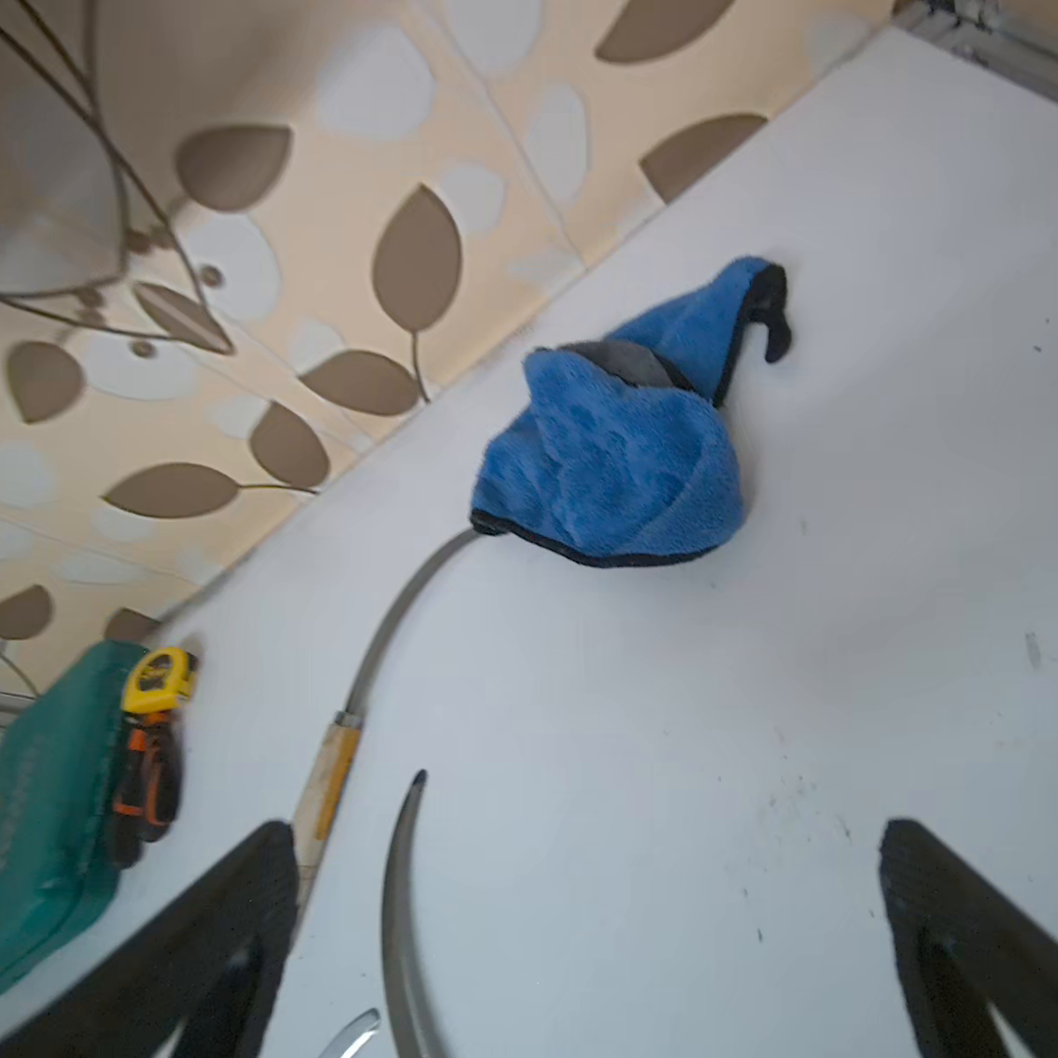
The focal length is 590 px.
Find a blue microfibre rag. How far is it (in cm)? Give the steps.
Position in the image: (607, 479)
Edges: (591, 565), (664, 302)
Size in pixels = √((664 - 591)² + (565 - 302)²) = 273 px
True size ≈ 17.6 cm
Distance = focal length · true size / size in pixels = 590 · 17.6 / 273 = 38.0 cm
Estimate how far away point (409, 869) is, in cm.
33.9
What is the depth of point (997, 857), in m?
0.206
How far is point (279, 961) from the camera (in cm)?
9.3
